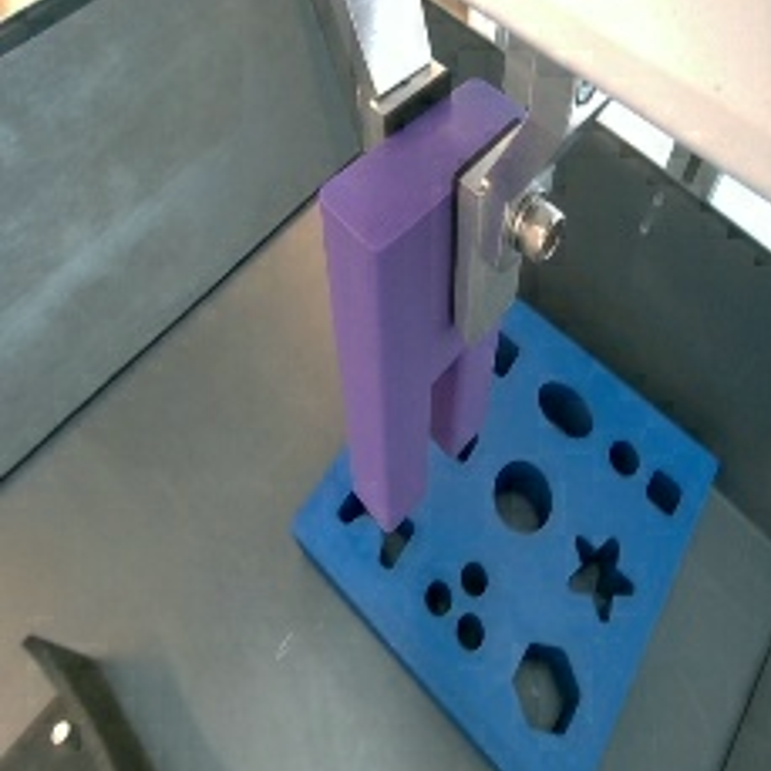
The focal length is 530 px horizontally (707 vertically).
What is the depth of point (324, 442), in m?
0.45
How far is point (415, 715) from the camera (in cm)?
37.4
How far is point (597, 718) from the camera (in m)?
0.33
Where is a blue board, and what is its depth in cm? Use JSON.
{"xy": [530, 580], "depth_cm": 36.1}
